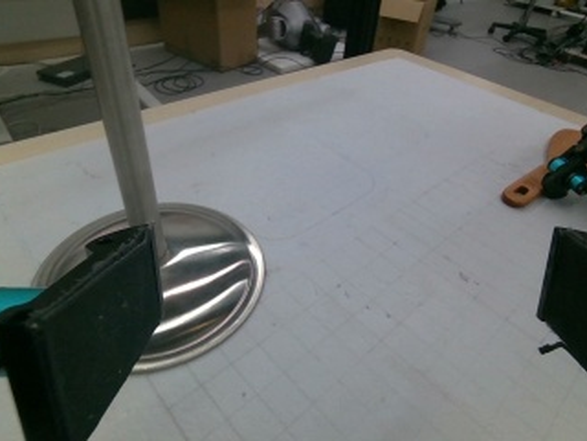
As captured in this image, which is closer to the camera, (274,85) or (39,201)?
(39,201)

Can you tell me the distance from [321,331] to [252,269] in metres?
0.067

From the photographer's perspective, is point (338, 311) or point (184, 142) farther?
point (184, 142)

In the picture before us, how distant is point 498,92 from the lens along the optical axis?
59.3 centimetres

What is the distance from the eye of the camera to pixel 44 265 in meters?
0.274

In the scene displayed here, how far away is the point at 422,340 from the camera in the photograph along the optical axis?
0.248 metres

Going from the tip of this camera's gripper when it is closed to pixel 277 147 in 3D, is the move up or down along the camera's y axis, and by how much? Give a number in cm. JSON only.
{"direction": "up", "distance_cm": 8.3}

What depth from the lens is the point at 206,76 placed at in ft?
6.990

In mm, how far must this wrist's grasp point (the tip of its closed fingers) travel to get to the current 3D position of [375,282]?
180

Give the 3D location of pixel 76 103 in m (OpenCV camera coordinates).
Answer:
(-0.966, -0.519, 1.804)

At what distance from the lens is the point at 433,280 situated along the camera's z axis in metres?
0.289

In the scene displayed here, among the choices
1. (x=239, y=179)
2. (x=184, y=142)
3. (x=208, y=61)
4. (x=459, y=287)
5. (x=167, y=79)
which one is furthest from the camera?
(x=208, y=61)

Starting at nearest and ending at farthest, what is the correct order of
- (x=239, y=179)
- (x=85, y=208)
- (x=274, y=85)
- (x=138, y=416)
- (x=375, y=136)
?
(x=138, y=416) → (x=85, y=208) → (x=239, y=179) → (x=375, y=136) → (x=274, y=85)

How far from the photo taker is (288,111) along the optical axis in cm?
48.8

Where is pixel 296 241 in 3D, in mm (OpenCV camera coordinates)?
(2, 16, 311)

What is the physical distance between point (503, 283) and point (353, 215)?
0.128m

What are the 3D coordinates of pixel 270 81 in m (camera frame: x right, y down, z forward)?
(-0.032, -0.193, 0.555)

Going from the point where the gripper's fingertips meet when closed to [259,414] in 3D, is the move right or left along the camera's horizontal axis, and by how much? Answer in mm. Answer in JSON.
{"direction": "left", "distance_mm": 32}

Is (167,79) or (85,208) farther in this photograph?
(167,79)

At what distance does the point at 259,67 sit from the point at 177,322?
2224 millimetres

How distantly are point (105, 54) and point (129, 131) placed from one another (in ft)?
0.128

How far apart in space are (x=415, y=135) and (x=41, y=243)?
386 mm

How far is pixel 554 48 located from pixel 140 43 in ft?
9.810

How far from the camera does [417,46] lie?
8.493 feet

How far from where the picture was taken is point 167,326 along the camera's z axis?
0.792ft

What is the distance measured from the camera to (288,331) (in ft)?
0.816

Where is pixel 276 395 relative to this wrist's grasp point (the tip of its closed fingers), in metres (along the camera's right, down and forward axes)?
(-0.024, 0.088, 0.104)
